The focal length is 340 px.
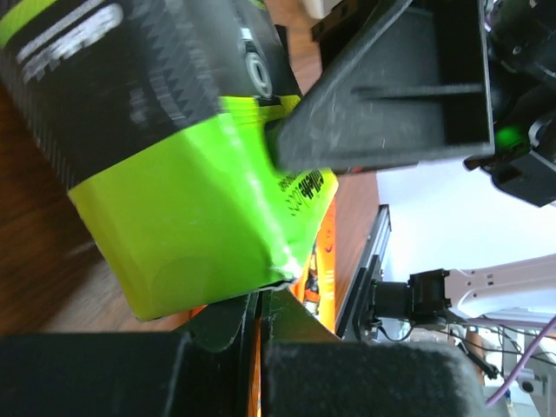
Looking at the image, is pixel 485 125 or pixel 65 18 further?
pixel 485 125

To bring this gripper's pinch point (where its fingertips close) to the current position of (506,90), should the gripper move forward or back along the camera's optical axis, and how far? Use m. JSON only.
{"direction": "forward", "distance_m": 0.056}

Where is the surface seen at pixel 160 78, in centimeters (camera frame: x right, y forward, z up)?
(-3.0, 8.2, 3.3)

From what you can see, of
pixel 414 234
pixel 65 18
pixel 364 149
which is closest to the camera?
pixel 65 18

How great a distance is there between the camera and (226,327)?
7.7 centimetres

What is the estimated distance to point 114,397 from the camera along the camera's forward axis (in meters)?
0.029

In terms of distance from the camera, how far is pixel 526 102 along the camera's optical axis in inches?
8.39

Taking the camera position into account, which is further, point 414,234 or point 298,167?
point 414,234

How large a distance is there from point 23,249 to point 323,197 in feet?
0.375

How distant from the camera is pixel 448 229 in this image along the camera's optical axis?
0.801 meters

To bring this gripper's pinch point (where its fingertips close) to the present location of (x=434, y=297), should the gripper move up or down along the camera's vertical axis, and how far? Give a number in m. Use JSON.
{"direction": "down", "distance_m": 0.108}

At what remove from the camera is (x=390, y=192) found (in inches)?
31.98

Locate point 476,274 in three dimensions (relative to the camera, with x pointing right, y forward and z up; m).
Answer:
(0.277, 0.482, -0.090)

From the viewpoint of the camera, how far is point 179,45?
0.083 meters

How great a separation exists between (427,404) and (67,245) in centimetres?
15.0

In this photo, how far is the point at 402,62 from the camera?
0.114 metres

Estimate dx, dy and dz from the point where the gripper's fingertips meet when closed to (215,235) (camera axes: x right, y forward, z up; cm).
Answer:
(-1.0, -5.8, 1.8)

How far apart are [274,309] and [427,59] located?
101mm

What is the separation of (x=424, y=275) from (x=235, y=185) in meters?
0.530

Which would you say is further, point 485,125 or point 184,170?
point 485,125

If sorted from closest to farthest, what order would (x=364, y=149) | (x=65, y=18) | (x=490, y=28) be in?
(x=65, y=18)
(x=364, y=149)
(x=490, y=28)

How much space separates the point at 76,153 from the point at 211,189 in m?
0.039

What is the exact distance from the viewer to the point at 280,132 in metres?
0.093

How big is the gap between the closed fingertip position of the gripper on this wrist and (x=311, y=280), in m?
0.180

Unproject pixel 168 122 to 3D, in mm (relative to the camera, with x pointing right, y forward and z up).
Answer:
(-29, 84, 22)

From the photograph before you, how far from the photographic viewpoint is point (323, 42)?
0.657 feet

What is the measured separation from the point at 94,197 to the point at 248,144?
4.5cm
